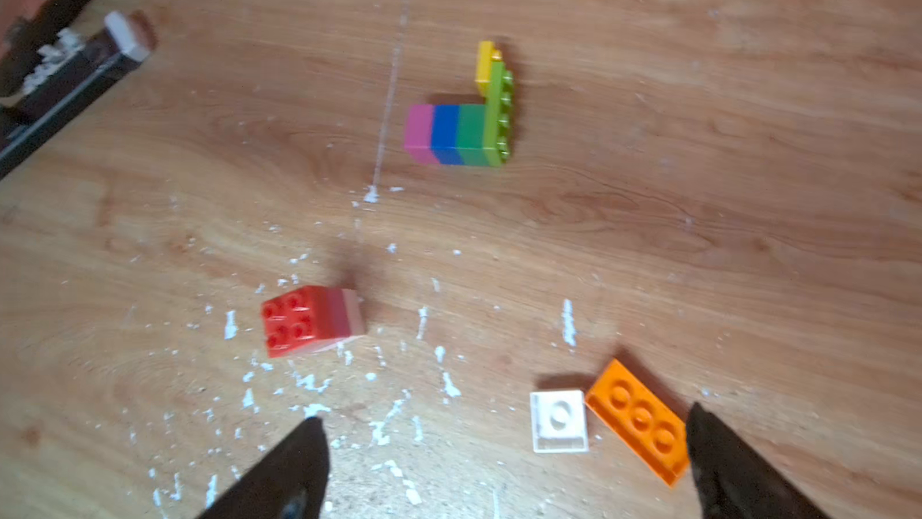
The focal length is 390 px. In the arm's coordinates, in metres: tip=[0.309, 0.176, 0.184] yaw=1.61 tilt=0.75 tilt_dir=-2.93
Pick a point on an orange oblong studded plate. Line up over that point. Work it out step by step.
Orange oblong studded plate: at (637, 418)
Going straight down, the gripper lands at: (551, 369)
Gap right in the picture ≈ 0.052 m
Gap up in the picture ≈ -0.025 m
Picture right, in the arm's axes = (cos(yaw), sin(yaw)) = (cos(1.61), sin(1.61)) = (-0.039, 0.999)
Picture up, in the arm's axes = (-sin(yaw), cos(yaw)) = (-0.999, -0.039)
Move = gap right · picture right + gap up · picture up = 0.052 · (-0.039, 0.999) + (-0.025) · (-0.999, -0.039) = (0.023, 0.053) m
New position = tip + move = (0.309, 0.176) + (0.023, 0.053) = (0.332, 0.229) m
Distance to move = √(0.023² + 0.053²) = 0.058 m
Lined up before moving (within 0.02 m)? 0.058 ≥ 0.02, so no
